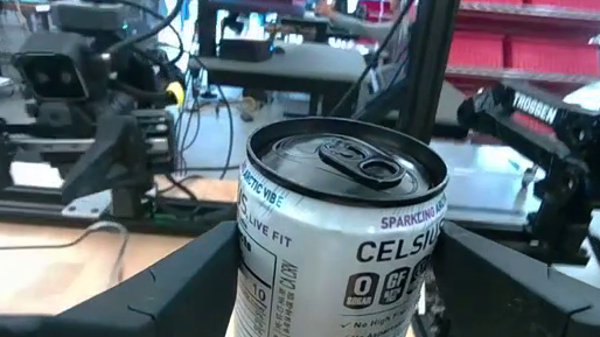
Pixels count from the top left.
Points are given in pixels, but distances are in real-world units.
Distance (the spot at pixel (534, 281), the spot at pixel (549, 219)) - 56.2 centimetres
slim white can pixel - (340, 255)
